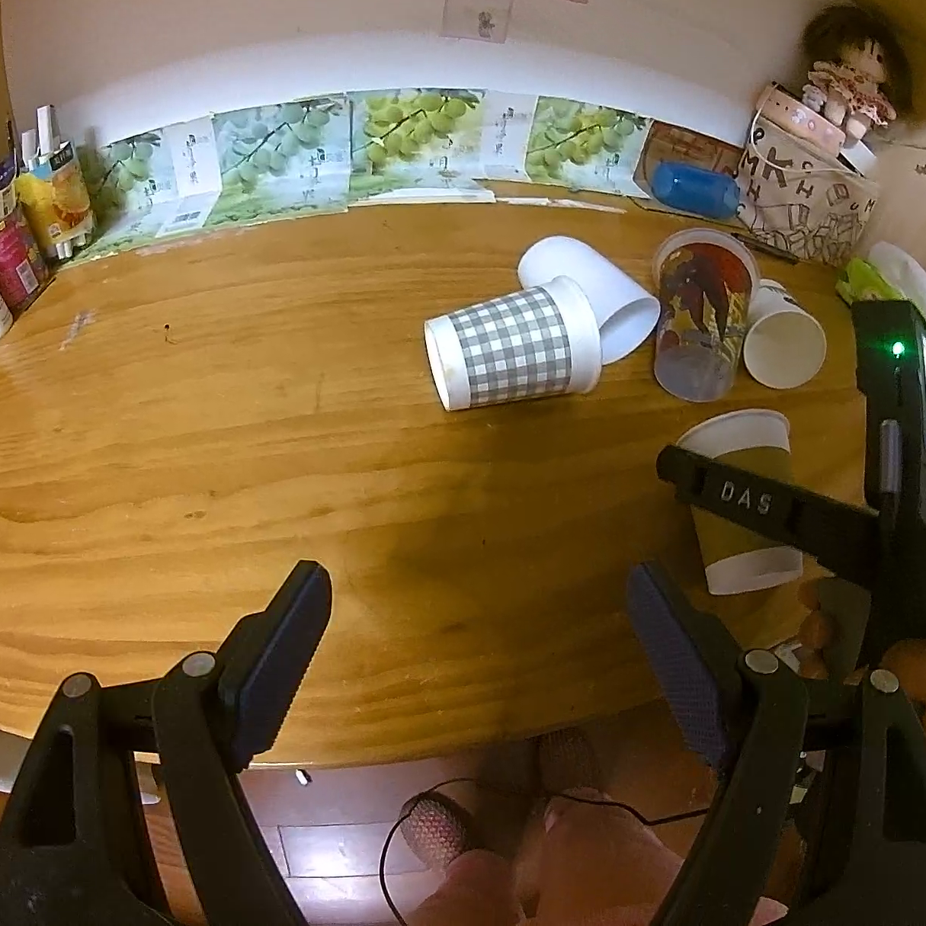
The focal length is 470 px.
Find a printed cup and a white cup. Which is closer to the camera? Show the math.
Printed cup: at (530, 342), depth: about 23.7 cm
White cup: at (784, 342), depth: about 30.5 cm
Comparison: 23.7 < 30.5
Answer: printed cup
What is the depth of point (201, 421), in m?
0.251
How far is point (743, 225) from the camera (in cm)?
52.8
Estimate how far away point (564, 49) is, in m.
0.376
